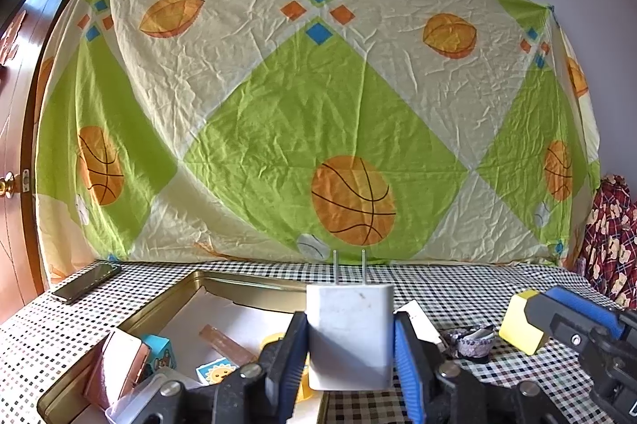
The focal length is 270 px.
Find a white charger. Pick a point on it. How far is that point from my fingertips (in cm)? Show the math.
Where the fingertips would meet: pixel (349, 321), depth ≈ 13.1 cm
White charger: pixel (351, 334), depth ≈ 10.9 cm
Ahead = object depth − fingertip depth = 10.9 − 13.1 = -2.2 cm
Right of the fingertips ≈ 0.1 cm
Down from the fingertips ≈ 0.0 cm
Total distance = √(ahead² + right² + down²) = √((-2.2)² + 0.1² + 0.0²) = 2.2 cm
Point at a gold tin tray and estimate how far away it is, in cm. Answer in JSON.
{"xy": [257, 288], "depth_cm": 32.7}
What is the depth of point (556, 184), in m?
0.54
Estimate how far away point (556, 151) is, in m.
0.52
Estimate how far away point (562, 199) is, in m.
0.55
